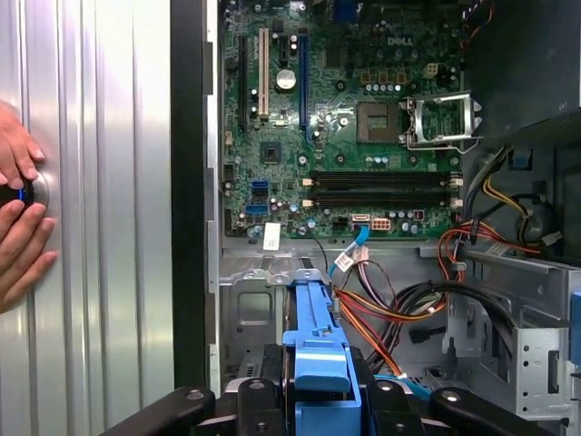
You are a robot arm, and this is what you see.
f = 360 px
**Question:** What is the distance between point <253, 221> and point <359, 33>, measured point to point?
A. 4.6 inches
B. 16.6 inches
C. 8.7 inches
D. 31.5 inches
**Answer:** C. 8.7 inches

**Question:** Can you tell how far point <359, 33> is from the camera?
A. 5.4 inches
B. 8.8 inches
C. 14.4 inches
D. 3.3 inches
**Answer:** C. 14.4 inches

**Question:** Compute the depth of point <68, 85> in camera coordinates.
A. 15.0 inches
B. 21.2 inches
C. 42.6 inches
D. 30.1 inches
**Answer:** A. 15.0 inches

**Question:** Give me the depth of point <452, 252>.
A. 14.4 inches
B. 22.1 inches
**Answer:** A. 14.4 inches

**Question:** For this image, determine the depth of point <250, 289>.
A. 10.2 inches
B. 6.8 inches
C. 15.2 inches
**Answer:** C. 15.2 inches

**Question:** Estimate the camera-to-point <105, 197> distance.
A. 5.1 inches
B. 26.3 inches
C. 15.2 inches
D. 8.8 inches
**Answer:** C. 15.2 inches

